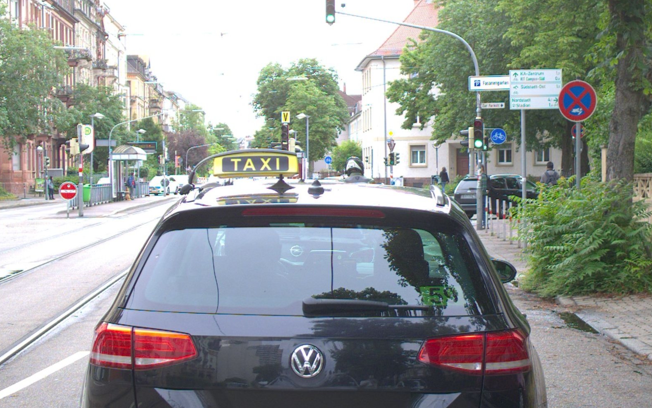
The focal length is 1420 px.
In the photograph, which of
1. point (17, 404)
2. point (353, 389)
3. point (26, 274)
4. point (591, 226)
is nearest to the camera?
point (353, 389)

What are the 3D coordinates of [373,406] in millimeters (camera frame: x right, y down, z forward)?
(158, 661, 4672)

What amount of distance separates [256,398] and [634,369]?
7.46 metres

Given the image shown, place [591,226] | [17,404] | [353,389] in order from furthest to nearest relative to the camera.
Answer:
[591,226], [17,404], [353,389]

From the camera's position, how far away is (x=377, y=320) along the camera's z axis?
4.79 meters

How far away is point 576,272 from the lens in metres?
18.2

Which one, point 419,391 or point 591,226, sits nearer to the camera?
point 419,391

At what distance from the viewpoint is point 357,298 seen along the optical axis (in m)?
4.84

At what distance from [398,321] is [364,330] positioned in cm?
12

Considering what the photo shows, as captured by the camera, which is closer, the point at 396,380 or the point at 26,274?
the point at 396,380

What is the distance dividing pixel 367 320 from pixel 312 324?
19 cm

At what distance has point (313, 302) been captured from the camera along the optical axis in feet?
15.7

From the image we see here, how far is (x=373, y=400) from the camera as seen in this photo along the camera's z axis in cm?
467

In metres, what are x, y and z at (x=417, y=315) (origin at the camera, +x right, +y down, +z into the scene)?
(0.30, 0.36, 4.66)

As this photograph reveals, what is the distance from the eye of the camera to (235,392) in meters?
4.77

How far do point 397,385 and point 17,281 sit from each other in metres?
15.7

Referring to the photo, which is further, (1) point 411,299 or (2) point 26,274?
(2) point 26,274

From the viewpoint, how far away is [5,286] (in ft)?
63.9

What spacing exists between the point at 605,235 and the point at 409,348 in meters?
13.8

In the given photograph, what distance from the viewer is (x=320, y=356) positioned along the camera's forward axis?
473cm

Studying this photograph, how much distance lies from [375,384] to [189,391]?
2.02 feet

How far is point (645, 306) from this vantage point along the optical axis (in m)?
17.0

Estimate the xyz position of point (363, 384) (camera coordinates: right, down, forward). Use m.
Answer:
(0.13, 0.59, 4.69)
